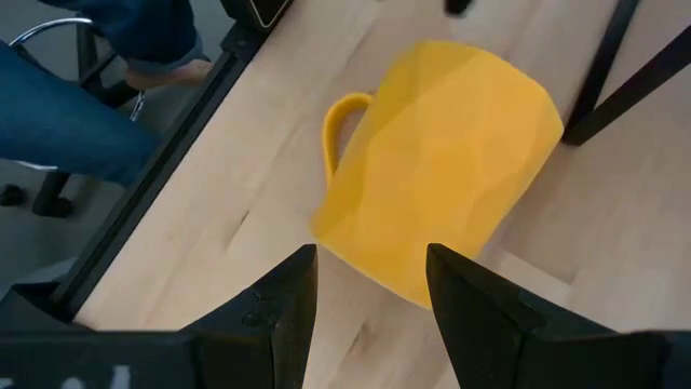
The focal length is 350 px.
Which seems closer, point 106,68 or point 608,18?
point 608,18

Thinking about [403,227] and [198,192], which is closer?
[403,227]

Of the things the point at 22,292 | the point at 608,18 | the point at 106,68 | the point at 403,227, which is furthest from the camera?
the point at 106,68

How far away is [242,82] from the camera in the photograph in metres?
0.23

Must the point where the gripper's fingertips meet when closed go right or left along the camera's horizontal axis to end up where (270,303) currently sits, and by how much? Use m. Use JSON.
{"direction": "left", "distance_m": 0.025}

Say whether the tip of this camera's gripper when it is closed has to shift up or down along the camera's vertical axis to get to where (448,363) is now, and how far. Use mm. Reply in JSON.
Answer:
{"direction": "down", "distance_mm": 75}

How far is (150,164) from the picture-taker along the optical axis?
0.740 ft

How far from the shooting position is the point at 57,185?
3.336 feet

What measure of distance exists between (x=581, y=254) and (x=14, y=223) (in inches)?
57.69

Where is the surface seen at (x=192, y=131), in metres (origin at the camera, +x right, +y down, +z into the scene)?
(-0.101, -0.043, 0.229)

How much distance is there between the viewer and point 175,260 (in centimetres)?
21.2

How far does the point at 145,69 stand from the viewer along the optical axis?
2.487 ft

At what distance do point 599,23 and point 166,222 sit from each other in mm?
311

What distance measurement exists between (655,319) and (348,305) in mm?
174

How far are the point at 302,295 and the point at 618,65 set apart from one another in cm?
25.8

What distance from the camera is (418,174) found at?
0.439 feet

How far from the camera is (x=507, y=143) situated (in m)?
0.14

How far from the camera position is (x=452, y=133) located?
5.21 inches

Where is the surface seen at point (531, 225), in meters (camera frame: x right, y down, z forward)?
(0.111, 0.017, 0.208)

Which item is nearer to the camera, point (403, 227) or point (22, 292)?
point (403, 227)

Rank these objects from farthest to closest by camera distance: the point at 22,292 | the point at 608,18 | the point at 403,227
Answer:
the point at 608,18, the point at 22,292, the point at 403,227

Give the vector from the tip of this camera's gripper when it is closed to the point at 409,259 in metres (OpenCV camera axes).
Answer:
(0.014, 0.006, 0.027)

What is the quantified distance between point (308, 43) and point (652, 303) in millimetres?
262

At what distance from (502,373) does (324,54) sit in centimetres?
21.7

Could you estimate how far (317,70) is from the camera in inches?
9.15

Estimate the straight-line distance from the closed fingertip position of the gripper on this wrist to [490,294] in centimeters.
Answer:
4.2

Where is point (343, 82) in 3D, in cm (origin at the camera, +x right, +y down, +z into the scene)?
(-0.2, -7.5, 23.0)
